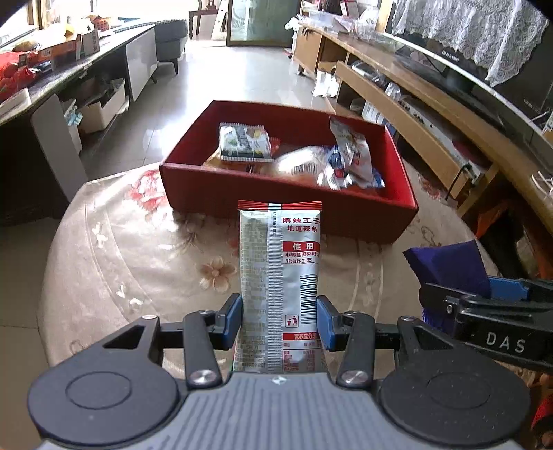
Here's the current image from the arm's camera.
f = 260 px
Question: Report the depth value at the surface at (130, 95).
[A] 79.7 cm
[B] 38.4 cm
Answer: A

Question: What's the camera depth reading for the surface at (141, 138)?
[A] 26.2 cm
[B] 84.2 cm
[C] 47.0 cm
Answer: B

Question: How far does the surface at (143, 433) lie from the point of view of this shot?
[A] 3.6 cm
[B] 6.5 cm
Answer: A

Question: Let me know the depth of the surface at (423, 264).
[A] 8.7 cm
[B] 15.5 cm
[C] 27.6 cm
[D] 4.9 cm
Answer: B

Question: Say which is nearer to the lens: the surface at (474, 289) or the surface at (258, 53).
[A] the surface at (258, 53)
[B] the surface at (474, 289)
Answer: B

